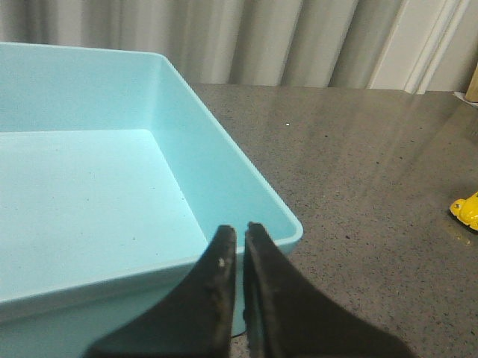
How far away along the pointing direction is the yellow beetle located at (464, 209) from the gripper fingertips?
About 312 millimetres along the axis.

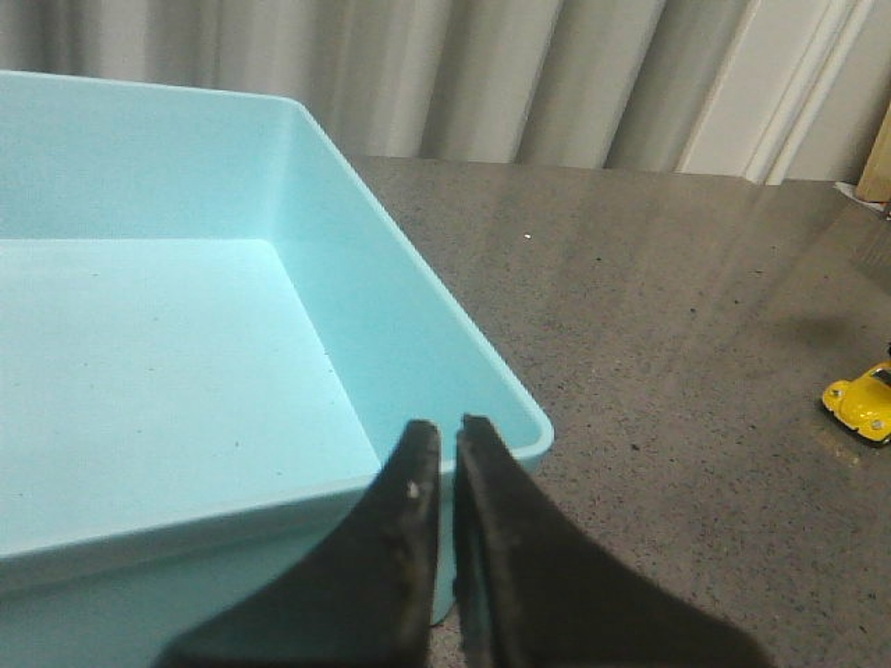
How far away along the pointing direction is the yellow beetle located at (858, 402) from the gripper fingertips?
About 311 millimetres along the axis.

